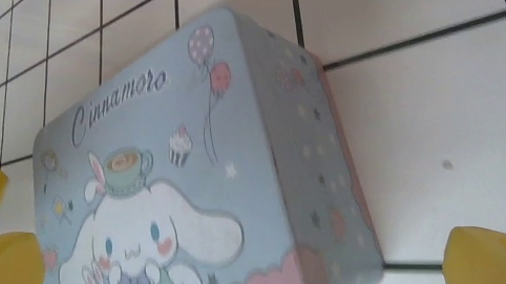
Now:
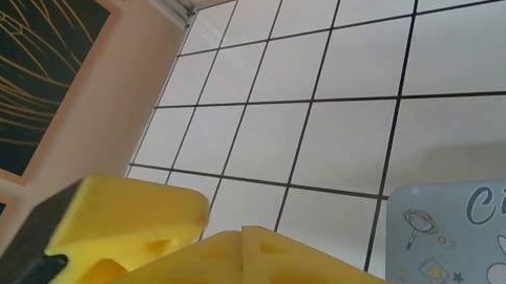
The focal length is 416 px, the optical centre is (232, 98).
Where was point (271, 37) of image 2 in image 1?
[13, 3]
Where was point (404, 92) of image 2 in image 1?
[104, 21]
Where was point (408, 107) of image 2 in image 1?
[108, 35]
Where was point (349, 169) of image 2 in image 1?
hidden
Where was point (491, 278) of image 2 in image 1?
[86, 196]
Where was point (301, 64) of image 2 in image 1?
[36, 23]
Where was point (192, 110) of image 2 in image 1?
out of view
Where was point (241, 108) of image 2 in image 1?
[4, 88]
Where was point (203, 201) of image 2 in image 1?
moved
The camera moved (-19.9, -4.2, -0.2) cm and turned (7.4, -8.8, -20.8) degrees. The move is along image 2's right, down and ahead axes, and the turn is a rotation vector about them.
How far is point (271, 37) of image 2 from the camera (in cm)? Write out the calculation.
In image 1: (13, 3)
Lens distortion: small
With the camera's turn undone = (13, 3) rotated by (-7.4, 8.8, 20.8) degrees = (127, 7)
Disparity in x = 127 - 271 = -144 px
Pixels from centre = 127 - 232 = -105 px
Depth = (focal length * move right - pixels from centre * move ahead) / disparity = (416 * (-19.9) - (-105) * (-0.2)) / (-144) = (-8278.4 - 21) / (-144) = -8299.4 / (-144) = 57.6 cm
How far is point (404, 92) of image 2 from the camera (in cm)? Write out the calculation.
In image 1: (104, 21)
Lens distortion: small
With the camera's turn undone = (104, 21) rotated by (-7.4, 8.8, 20.8) degrees = (196, 49)
Disparity in x = 196 - 404 = -208 px
Pixels from centre = 196 - 232 = -36 px
Depth = (focal length * move right - pixels from centre * move ahead) / disparity = (416 * (-19.9) - (-36) * (-0.2)) / (-208) = (-8278.4 - 7.2) / (-208) = -8285.6 / (-208) = 39.8 cm
